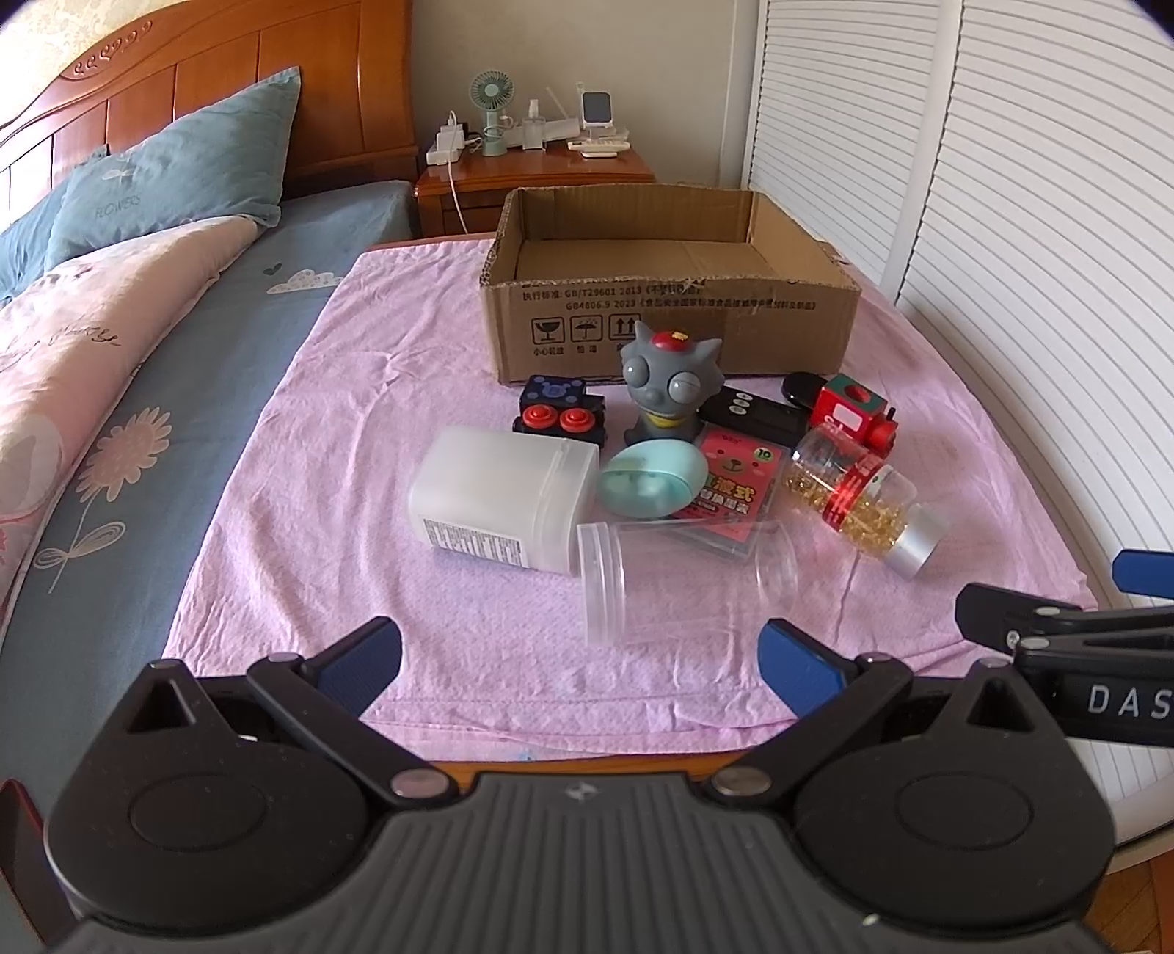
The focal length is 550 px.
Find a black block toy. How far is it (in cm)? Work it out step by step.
Pixel: (556, 405)
Edge pixels: (519, 399), (603, 416)
Span in pixels = √((603 − 519)² + (416 − 399)²) = 86 px
Real span ≈ 4.9 cm
Distance = focal length × real span / span in pixels = 550 × 4.9 / 86 = 31.3 cm
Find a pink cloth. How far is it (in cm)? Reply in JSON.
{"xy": [312, 548], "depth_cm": 27.4}
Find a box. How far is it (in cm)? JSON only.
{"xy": [580, 263], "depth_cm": 47.5}
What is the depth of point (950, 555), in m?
0.26
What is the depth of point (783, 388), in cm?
35.1
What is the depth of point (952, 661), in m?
0.22
